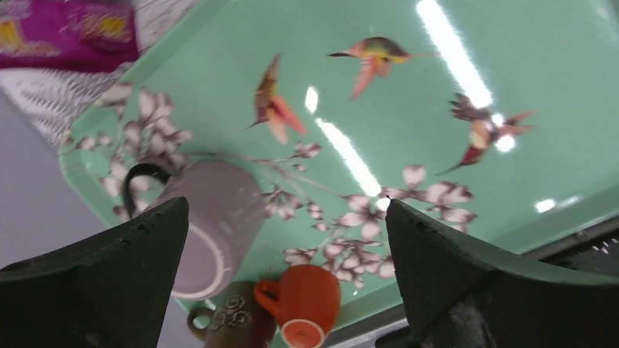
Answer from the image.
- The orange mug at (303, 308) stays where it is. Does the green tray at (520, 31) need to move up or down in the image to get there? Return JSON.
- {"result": "down"}
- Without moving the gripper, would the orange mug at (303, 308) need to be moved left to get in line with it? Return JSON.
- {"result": true}
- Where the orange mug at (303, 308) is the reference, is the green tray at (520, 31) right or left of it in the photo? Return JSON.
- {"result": "right"}
